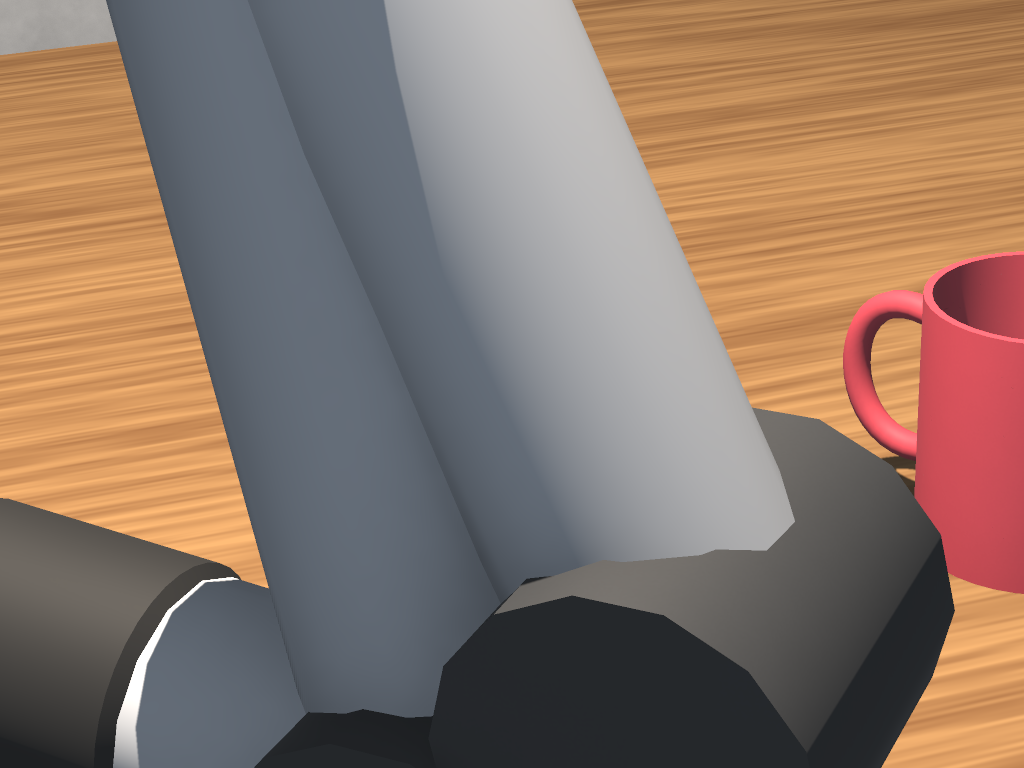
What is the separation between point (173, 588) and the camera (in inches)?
19.14

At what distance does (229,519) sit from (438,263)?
459 mm

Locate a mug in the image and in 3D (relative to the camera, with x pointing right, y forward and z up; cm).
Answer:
(959,410), at (14.8, 75.7, -0.9)

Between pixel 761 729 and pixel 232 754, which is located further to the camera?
pixel 232 754

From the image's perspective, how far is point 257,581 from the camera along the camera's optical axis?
79.6 cm

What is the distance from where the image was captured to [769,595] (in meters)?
0.403

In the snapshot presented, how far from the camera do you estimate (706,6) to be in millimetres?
1446

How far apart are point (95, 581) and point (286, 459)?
0.085 meters

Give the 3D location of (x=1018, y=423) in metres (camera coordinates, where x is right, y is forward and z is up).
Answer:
(0.165, 0.745, -0.013)

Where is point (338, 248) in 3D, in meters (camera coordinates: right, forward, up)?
(-0.031, 0.406, 0.024)

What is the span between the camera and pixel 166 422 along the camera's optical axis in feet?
3.004

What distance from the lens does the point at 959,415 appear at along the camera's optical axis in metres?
0.758

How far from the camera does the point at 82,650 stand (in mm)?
477

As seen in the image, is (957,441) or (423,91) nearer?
(423,91)

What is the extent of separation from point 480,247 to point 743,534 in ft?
0.235

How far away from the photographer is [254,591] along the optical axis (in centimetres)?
49.4

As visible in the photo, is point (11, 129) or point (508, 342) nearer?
point (508, 342)
